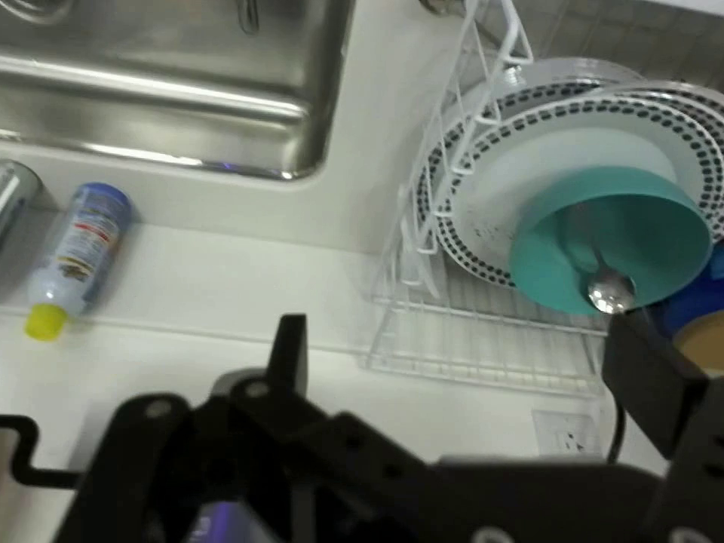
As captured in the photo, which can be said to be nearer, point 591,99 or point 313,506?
point 313,506

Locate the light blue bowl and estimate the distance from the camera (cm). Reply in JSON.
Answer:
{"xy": [664, 233], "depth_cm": 53.0}

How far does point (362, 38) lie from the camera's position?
1.689 ft

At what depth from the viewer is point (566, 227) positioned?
0.563 m

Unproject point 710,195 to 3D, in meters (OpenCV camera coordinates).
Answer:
(0.326, -0.071, 0.527)

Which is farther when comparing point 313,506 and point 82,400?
point 82,400

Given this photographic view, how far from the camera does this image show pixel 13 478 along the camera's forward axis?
0.469m

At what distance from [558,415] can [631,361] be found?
563 mm

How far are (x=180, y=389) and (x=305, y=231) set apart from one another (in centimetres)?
24.9

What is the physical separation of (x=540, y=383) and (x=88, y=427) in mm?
510

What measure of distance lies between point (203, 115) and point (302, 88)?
0.129m

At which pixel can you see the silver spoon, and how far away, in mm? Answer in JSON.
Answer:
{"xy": [609, 289], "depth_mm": 552}

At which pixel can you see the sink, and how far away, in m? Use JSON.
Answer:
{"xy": [164, 90], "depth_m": 0.691}

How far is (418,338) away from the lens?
681mm

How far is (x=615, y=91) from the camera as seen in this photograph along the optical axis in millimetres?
457

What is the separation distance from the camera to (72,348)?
592 millimetres

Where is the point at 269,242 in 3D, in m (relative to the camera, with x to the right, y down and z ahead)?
(-0.122, -0.038, 0.724)

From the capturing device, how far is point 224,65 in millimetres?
682

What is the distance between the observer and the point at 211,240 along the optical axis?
0.707 meters

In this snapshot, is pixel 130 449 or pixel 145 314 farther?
pixel 145 314
